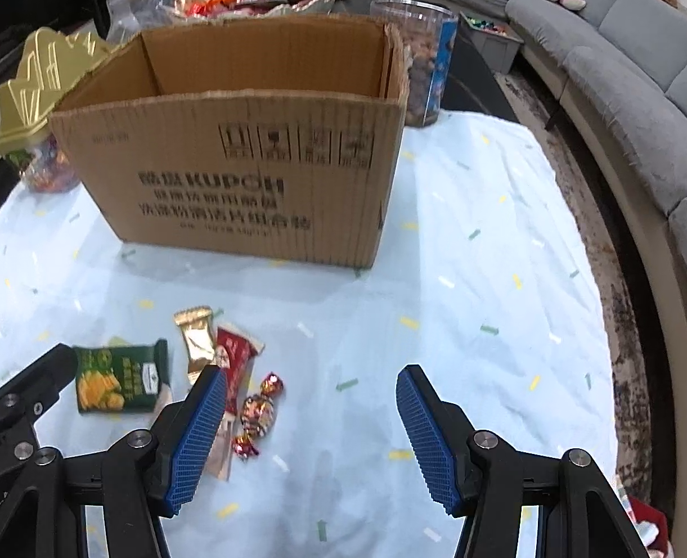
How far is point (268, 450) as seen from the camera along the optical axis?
0.202 meters

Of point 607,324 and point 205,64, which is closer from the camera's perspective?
point 205,64

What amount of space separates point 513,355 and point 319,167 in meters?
0.198

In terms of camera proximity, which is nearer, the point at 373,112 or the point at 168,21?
the point at 373,112

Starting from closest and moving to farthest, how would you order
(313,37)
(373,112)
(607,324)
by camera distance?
(373,112)
(313,37)
(607,324)

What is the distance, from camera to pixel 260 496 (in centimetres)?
18.6

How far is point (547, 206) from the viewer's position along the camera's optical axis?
0.327 m

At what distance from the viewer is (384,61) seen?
245 mm

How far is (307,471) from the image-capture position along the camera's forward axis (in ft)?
0.647

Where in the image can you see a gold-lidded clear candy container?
(36,115)

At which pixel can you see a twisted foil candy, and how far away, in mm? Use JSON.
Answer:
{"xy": [259, 410], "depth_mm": 200}

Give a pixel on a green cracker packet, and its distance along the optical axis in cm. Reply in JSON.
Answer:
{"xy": [120, 377], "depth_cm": 20.1}

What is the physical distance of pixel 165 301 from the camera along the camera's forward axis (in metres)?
0.252

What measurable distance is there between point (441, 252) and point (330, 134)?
0.532ft

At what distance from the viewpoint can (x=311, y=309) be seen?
10.09 inches

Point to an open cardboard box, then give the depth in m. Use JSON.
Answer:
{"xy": [250, 171], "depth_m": 0.190}

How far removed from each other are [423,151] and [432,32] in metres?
0.134

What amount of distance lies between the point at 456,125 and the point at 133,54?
14.52 inches

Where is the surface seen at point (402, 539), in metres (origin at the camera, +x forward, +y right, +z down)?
(0.175, 0.042, 0.167)

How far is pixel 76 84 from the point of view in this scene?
16.9 centimetres

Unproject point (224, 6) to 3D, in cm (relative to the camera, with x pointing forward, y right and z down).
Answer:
(38.5, -16.9, -41.8)

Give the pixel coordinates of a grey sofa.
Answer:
[672,87]

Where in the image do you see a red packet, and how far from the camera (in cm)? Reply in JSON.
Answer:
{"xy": [236, 351], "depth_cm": 22.0}
